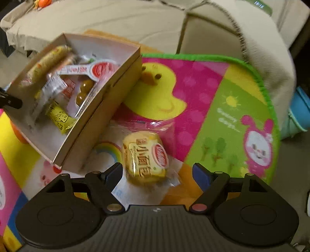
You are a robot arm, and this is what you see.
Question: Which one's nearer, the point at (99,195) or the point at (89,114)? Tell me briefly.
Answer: That's the point at (99,195).

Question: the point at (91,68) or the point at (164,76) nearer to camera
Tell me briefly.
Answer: The point at (91,68) is closest.

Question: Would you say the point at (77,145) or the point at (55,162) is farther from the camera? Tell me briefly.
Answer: The point at (77,145) lies farther out.

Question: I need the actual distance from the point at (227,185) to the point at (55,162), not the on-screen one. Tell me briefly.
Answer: Around 15.5 cm, point to point.

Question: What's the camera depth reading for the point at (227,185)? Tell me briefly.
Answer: Estimated at 7.7 cm.

